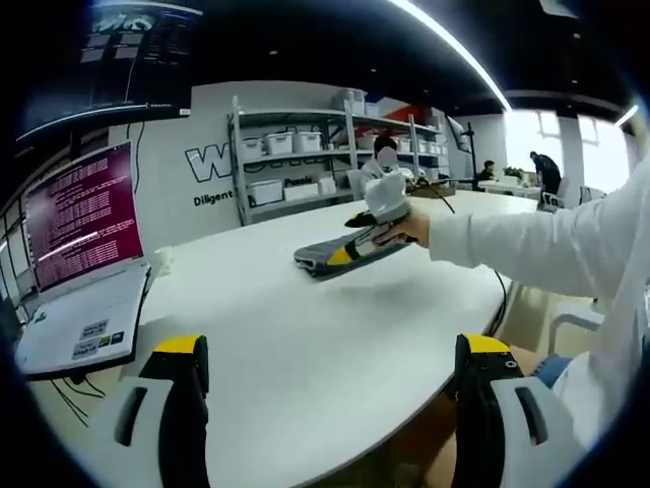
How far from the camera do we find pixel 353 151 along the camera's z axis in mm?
2696

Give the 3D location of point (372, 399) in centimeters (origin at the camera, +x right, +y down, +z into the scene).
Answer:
(4.7, 17.0, 19.0)

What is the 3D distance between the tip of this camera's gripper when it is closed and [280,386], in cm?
16.5

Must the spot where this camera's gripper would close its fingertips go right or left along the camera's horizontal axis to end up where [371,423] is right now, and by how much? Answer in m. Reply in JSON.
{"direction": "right", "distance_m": 0.045}

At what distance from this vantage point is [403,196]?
34.0cm

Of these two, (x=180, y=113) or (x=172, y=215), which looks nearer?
(x=180, y=113)

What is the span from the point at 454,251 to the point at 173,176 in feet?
9.37

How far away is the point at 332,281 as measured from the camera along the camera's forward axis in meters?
0.47

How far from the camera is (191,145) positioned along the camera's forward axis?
207.9 centimetres

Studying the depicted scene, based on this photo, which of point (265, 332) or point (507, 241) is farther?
point (265, 332)

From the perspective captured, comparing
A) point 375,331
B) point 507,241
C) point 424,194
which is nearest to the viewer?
point 507,241

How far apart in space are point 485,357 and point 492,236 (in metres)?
0.24

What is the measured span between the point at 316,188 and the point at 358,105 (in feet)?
4.68

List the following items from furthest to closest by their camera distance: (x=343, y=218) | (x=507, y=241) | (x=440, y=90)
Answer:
1. (x=440, y=90)
2. (x=343, y=218)
3. (x=507, y=241)

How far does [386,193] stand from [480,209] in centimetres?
97.9

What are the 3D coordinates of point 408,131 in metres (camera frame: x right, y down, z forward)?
(1.661, -2.366, 3.864)

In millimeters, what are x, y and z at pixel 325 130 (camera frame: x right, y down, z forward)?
(-65, -1794, 3069)

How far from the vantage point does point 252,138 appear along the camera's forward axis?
2.49m

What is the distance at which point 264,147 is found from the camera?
2288 mm

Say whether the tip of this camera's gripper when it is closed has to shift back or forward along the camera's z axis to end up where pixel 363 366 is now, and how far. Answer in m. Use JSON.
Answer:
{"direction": "forward", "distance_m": 0.115}

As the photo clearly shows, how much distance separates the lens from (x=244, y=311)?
1.249 feet

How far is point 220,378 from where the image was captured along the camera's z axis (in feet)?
0.73

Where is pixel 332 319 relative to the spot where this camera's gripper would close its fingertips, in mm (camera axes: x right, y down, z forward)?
(7, 73, 216)

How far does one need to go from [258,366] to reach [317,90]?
3712mm

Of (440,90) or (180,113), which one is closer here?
(180,113)

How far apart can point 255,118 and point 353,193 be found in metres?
1.49

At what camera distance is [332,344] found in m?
0.29
